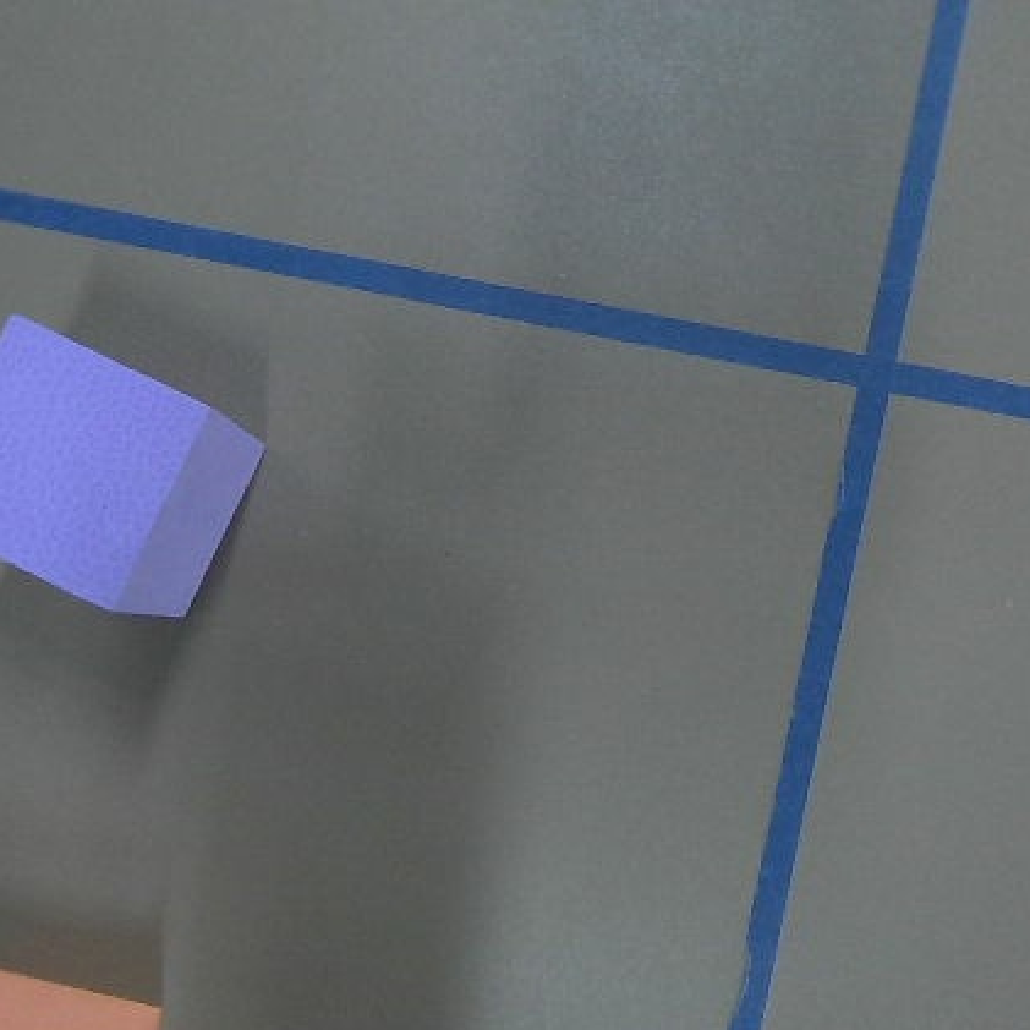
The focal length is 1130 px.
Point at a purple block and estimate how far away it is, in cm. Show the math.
Location: (81, 470)
Endpoints: (42, 579), (139, 376)
Apparent size = sqrt((139 - 42)^2 + (579 - 376)^2) = 225 px
Actual size: about 6.0 cm
Depth = focal length * actual size / apparent size = 1130 * 6.0 / 225 = 30.1 cm
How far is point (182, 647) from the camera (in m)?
0.359
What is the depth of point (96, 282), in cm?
36.5
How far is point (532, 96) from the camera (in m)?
0.364
